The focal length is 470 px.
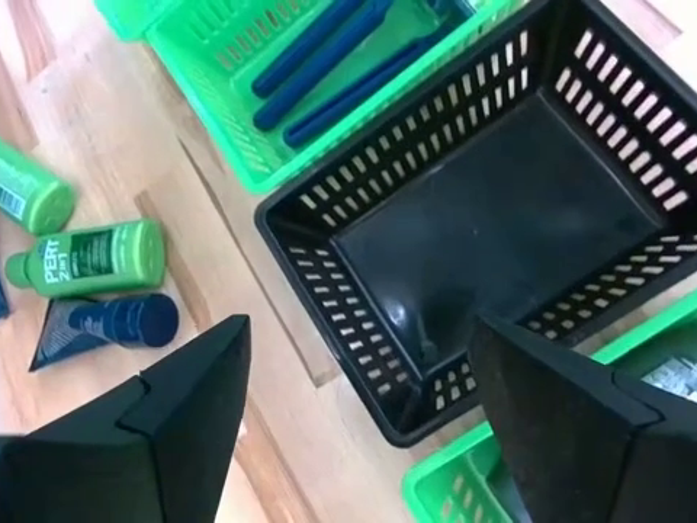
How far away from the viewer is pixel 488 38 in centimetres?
18.4

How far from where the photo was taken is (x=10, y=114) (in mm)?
318

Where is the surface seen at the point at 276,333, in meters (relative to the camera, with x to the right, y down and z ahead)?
(-0.038, 0.038, 0.247)

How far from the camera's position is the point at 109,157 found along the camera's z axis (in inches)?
11.43

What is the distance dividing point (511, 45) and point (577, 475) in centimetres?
17.1

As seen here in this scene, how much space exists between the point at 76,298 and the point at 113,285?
3.2 cm

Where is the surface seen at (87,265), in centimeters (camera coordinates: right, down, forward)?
(-14.4, 0.2, 25.2)

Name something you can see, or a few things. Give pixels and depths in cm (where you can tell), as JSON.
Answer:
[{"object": "black tray", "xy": [500, 249], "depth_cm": 22.3}, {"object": "green tray", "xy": [219, 90]}]

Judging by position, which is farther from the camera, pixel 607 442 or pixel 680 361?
pixel 680 361

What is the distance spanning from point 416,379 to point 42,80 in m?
0.317

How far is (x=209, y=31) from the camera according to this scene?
0.241 meters

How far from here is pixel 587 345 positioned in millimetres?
211

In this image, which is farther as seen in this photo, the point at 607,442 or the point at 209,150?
the point at 209,150

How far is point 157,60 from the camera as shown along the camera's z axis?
291 millimetres

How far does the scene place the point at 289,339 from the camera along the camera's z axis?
245 mm

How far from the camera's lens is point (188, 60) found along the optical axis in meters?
0.234

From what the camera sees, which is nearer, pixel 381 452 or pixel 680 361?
pixel 680 361

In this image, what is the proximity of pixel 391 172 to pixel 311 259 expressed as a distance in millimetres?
56
